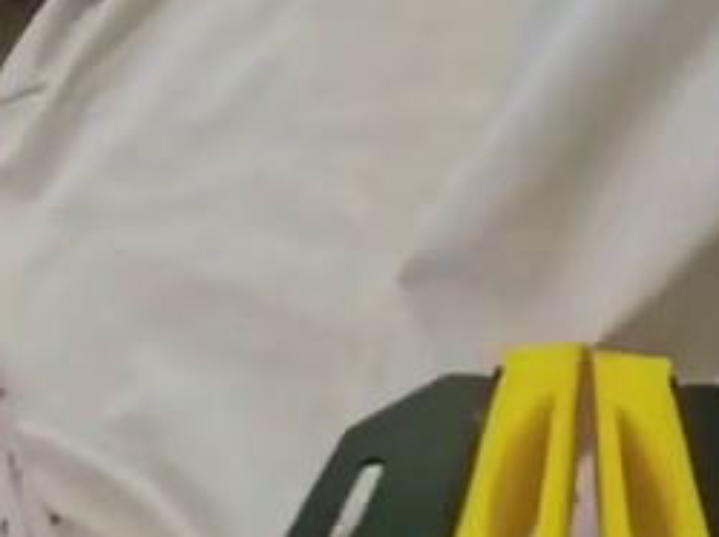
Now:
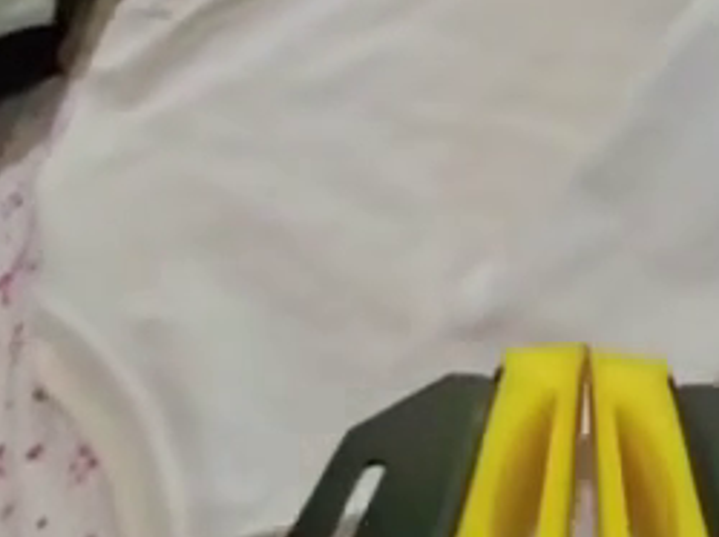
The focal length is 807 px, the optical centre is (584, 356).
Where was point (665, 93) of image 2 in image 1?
[574, 33]
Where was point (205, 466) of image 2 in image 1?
out of view
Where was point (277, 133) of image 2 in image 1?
[190, 183]
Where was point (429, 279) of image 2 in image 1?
[392, 297]
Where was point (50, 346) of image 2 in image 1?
[46, 469]
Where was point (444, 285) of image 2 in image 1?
[408, 299]
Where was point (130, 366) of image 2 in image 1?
[130, 468]
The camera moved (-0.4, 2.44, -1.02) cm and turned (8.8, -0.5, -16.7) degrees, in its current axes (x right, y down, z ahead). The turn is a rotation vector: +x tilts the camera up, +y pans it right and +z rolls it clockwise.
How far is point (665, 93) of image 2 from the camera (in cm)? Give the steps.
Same point in image 1: (574, 33)
Lens distortion: too large to triangulate
Depth by eye ≈ 21.5 cm
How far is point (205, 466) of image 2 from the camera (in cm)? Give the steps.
Same point in image 1: out of view, so can't triangulate
Depth by eye ≈ 21.4 cm
